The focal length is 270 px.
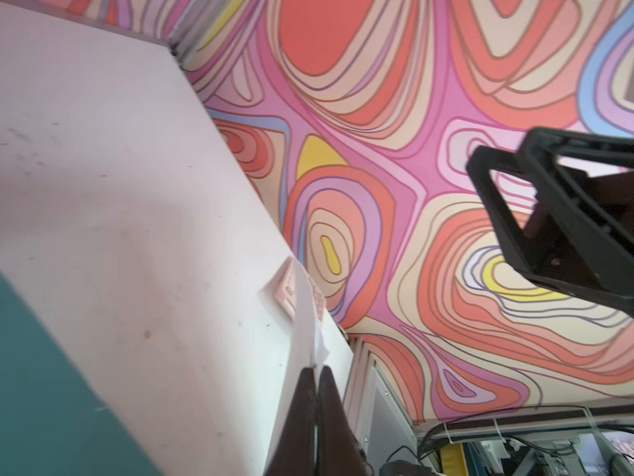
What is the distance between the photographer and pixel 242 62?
527mm

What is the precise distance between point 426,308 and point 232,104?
0.587m

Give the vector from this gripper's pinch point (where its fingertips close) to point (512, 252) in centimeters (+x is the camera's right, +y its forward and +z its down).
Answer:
(13.0, 8.2, -4.1)

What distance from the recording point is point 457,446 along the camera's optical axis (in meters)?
0.704

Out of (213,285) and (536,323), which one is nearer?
(213,285)

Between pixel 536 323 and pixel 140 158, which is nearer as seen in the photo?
pixel 140 158

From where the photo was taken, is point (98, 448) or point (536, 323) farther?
point (536, 323)

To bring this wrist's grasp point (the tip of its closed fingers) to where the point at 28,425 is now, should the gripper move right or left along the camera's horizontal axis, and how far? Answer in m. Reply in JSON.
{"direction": "left", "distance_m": 0.212}

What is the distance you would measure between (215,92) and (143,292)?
17.61 inches

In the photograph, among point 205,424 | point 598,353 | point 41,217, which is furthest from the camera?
point 598,353

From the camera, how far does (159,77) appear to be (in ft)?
1.459

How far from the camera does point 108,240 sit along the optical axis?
0.286m

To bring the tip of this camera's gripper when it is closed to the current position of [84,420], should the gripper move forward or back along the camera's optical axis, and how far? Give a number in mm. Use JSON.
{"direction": "forward", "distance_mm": 125}

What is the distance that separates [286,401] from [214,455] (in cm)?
25.0

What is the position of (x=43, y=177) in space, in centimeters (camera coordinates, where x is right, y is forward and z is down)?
(-27.5, 25.9, -5.7)

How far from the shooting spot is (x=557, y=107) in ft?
1.310

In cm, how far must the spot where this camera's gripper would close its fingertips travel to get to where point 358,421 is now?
52.3

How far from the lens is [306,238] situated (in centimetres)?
62.2

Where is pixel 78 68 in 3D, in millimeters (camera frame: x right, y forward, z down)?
(-309, 333, -205)

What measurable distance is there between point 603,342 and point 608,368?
6.1 centimetres

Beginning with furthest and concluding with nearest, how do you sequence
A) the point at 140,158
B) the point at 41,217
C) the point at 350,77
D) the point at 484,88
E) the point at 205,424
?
the point at 350,77, the point at 484,88, the point at 140,158, the point at 205,424, the point at 41,217

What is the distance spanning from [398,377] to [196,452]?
0.536 meters

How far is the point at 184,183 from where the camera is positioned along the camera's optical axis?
0.400 meters

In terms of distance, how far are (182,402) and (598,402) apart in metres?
0.765

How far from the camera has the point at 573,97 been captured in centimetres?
39.0

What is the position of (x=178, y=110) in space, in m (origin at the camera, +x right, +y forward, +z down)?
(-0.241, 0.454, -0.208)

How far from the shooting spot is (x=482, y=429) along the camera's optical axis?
627 mm
